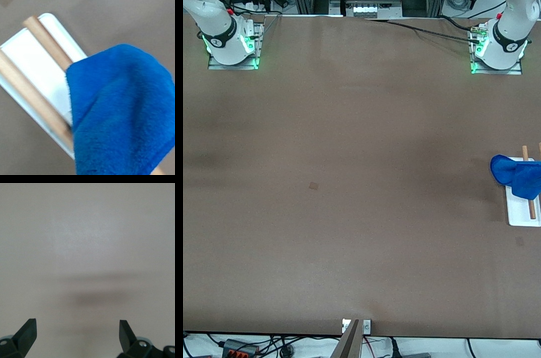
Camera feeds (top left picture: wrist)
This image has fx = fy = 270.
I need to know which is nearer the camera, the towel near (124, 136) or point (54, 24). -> The towel near (124, 136).
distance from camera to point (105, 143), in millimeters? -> Roughly 144 millimeters.
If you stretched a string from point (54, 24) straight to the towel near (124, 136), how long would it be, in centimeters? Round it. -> Roughly 24 centimeters.
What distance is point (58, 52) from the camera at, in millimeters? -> Roughly 264 millimeters.
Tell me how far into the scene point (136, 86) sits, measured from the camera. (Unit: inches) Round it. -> Roughly 7 inches.
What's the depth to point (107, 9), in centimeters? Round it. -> Roughly 37 centimeters.
